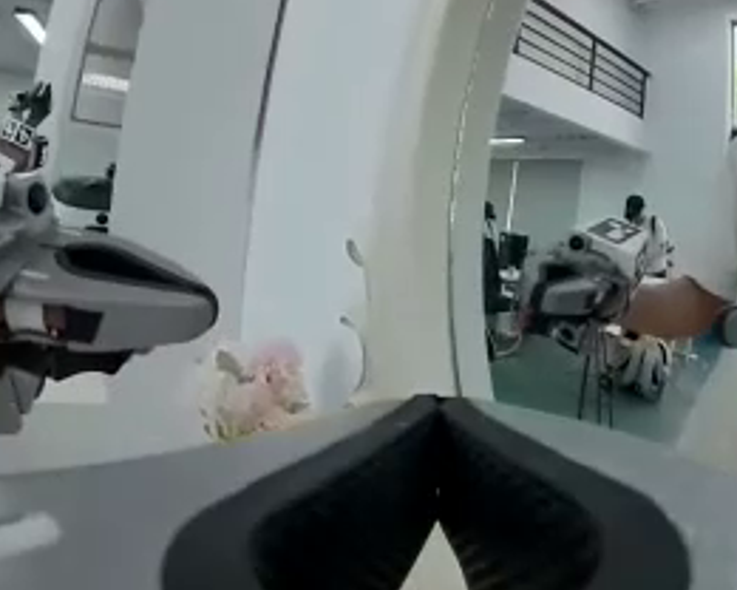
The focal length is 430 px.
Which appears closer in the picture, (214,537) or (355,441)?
(214,537)

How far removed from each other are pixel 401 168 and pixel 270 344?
237mm

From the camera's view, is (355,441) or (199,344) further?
(199,344)

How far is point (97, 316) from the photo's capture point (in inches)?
7.99

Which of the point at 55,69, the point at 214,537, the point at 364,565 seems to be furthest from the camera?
the point at 55,69

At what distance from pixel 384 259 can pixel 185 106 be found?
624mm

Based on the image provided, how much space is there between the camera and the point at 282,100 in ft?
2.199

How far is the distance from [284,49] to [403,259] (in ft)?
1.988

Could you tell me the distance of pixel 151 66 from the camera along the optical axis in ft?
2.175

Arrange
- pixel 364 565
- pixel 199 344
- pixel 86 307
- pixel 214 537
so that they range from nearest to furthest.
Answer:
pixel 214 537 → pixel 364 565 → pixel 86 307 → pixel 199 344

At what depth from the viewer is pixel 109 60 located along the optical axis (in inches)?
53.25

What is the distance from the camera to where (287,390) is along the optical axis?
0.401m

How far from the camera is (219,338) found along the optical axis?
33.85 inches

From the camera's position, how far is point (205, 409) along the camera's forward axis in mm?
395

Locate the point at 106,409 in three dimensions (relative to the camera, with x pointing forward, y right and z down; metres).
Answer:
(0.777, -0.488, 0.227)

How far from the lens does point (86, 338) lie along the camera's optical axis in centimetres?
20.9

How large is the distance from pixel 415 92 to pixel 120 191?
65.3cm

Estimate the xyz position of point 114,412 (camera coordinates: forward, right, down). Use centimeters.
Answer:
(78.5, -47.5, 23.3)

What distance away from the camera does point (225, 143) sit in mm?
763

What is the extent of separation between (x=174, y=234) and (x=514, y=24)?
0.700 metres

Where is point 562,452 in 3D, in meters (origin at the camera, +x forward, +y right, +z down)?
(0.076, 0.035, 0.031)

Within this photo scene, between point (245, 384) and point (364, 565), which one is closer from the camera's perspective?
point (364, 565)

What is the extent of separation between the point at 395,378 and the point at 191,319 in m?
0.130
